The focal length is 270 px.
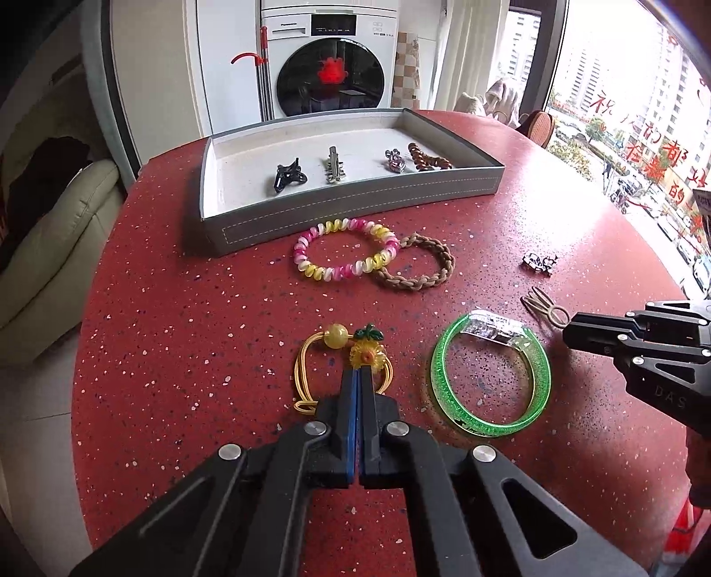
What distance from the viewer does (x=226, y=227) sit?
6.72 inches

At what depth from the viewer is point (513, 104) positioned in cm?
67.2

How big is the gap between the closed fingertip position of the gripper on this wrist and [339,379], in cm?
1.4

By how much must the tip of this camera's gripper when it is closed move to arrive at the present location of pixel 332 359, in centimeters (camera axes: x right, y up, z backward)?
(-1.4, 0.4, -1.6)

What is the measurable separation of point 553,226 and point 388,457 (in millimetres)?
298

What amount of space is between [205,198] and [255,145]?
17.3 centimetres

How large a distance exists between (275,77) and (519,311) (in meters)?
1.23

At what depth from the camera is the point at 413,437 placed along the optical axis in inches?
2.81

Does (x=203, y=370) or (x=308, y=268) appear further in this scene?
(x=308, y=268)

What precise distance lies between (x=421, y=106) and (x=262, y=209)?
148.5cm

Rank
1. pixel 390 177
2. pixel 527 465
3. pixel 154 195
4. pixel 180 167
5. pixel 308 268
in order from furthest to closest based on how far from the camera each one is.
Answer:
pixel 180 167, pixel 154 195, pixel 390 177, pixel 308 268, pixel 527 465

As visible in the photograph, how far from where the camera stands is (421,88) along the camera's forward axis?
3.651ft

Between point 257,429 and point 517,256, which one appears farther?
point 517,256

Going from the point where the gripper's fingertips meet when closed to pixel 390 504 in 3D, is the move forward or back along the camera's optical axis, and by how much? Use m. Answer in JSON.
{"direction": "back", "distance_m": 0.027}

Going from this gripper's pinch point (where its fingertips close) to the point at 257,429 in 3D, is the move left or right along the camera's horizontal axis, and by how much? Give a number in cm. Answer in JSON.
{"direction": "left", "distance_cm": 5.1}

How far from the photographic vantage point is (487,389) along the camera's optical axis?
138 mm

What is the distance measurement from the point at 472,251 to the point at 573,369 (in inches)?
4.76

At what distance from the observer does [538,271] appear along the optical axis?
0.641 ft

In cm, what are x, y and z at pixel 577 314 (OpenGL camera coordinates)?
(15.5, -0.8, -14.9)

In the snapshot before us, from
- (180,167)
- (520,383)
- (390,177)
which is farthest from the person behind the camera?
(180,167)

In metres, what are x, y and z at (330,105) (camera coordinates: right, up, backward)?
(-0.127, 0.907, -1.016)

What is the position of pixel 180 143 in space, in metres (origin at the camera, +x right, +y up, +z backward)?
(-0.613, 0.552, -0.674)

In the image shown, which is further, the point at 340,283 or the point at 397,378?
the point at 340,283

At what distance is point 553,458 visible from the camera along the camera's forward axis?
0.11m

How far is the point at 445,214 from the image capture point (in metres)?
0.23

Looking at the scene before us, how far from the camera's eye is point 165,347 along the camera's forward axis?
14.5cm

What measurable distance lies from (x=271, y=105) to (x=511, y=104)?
88.4cm
